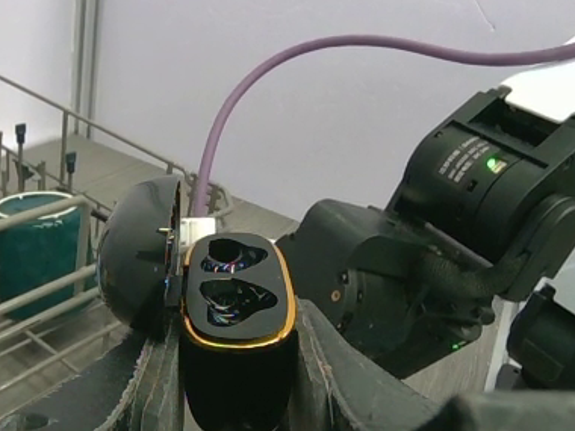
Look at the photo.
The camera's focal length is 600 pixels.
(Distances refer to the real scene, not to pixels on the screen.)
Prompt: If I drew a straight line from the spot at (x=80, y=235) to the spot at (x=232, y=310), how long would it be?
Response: About 0.391 m

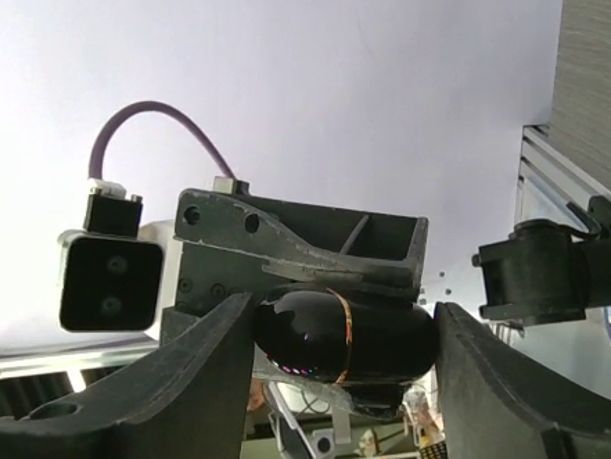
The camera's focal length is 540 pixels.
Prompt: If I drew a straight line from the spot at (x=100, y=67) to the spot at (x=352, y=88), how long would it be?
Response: About 0.306 m

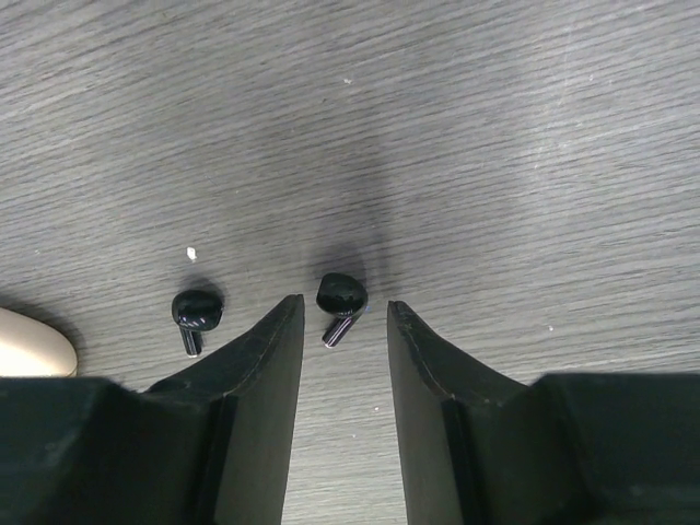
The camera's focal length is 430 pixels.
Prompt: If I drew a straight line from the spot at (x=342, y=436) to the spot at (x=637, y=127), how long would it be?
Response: About 0.158 m

